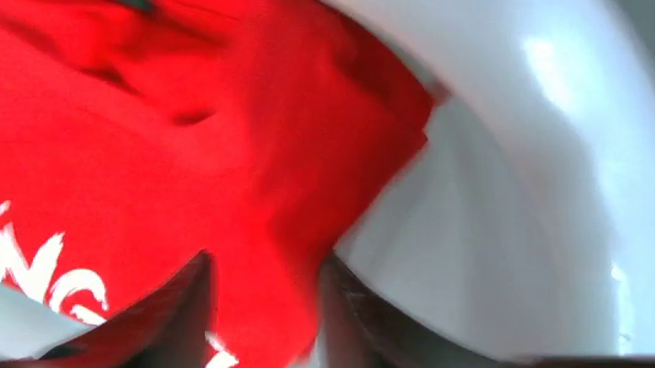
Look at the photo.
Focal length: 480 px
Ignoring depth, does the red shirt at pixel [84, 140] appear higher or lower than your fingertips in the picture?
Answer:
higher
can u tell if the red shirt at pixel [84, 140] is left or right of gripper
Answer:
left
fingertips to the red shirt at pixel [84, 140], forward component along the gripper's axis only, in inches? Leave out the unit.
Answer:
3.5
